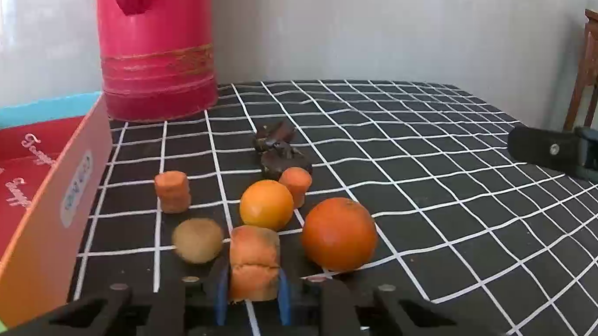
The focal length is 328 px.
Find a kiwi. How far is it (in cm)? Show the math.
Position in the image: (198, 240)
Edge pixels: (197, 217), (199, 264)
Apparent span = sqrt((199 - 197)^2 + (264 - 217)^2) = 47 px
Real span: about 2.5 cm
Depth = focal length * real span / apparent span = 328 * 2.5 / 47 = 17.4 cm
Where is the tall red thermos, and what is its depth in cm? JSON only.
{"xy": [157, 5], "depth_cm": 28.3}
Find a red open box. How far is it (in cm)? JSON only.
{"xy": [42, 197], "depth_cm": 13.2}
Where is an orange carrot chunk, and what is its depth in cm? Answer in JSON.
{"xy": [254, 263], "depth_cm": 13.7}
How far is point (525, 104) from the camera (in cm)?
65.6
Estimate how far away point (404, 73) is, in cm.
53.9
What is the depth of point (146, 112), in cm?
34.2
